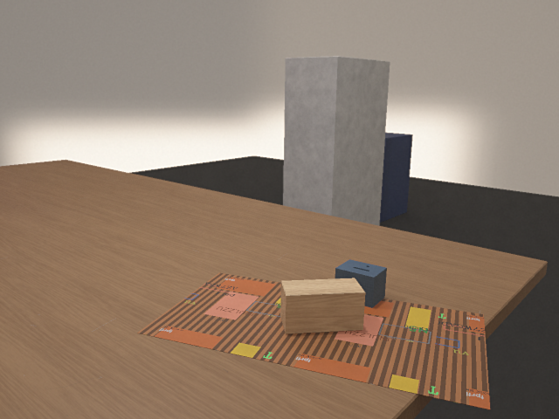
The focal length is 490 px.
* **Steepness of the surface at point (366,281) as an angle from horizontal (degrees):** 90
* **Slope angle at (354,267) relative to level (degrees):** 1
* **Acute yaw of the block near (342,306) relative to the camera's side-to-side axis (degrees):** 7
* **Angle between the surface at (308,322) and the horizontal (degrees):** 90
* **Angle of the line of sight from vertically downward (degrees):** 76
